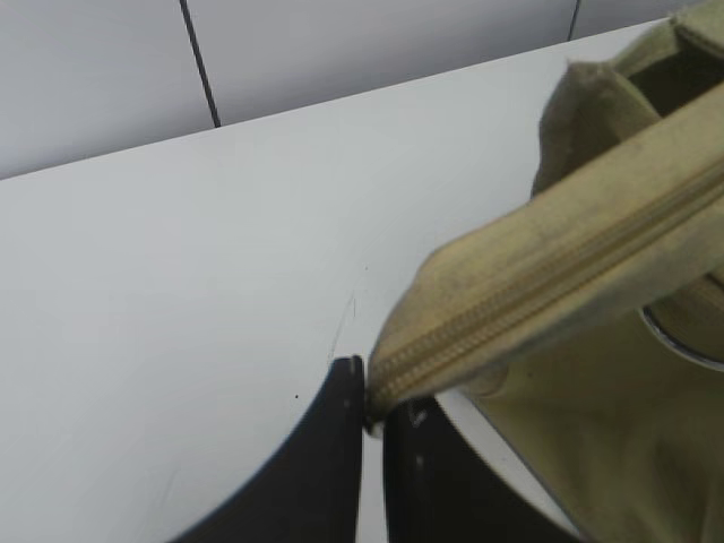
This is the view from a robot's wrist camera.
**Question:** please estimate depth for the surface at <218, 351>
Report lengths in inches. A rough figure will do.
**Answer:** 12 in

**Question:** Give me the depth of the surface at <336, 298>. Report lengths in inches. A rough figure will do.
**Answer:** 13 in

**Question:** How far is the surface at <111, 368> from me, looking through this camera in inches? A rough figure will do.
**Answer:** 12 in

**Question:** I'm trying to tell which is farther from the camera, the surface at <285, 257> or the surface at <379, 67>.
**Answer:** the surface at <379, 67>

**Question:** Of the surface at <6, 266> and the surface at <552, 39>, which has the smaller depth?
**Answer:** the surface at <6, 266>

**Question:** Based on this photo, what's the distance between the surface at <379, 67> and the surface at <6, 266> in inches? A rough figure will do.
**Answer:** 14 in

